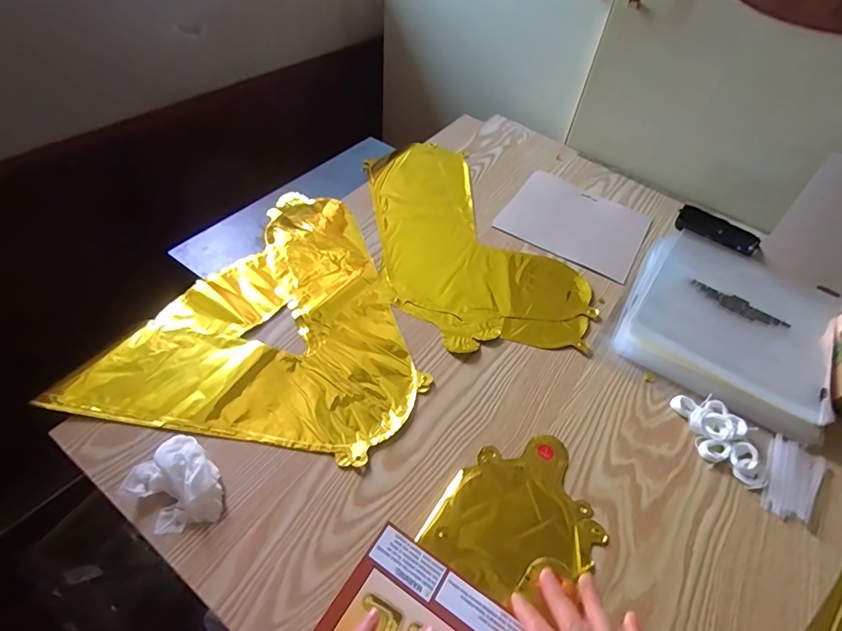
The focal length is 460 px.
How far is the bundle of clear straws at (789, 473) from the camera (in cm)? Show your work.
Endpoints: (799, 444), (776, 515)
Actual span ≈ 7.1 cm
Span in pixels = sqrt((799 - 776)^2 + (515 - 444)^2) = 75 px
Distance = focal length * actual span / span in pixels = 460 * 7.1 / 75 = 43.5 cm
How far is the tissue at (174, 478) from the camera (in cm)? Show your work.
Endpoints: (159, 445), (216, 521)
Actual span ≈ 7.7 cm
Span in pixels = sqrt((216 - 159)^2 + (521 - 445)^2) = 95 px
Distance = focal length * actual span / span in pixels = 460 * 7.7 / 95 = 37.3 cm
